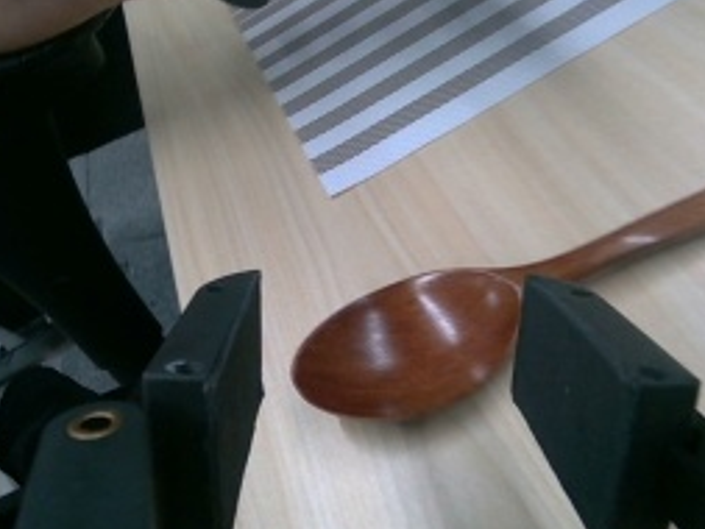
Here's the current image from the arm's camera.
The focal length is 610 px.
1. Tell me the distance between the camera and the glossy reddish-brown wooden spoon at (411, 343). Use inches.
Estimated at 6.7 in.
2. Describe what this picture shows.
A glossy reddish-brown wooden spoon lies on a light wood-grain table between two dark gripper jaws, with a grey and white striped placemat behind it.
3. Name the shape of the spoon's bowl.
The spoon's bowl is oval.
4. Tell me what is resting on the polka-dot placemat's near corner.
The placemat is striped, not polka-dotted, and nothing is resting on its near corner.
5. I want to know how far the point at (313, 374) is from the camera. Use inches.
About 6.7 in from the camera.
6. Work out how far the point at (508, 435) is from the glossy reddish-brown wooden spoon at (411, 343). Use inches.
Estimated: 1.4 in.
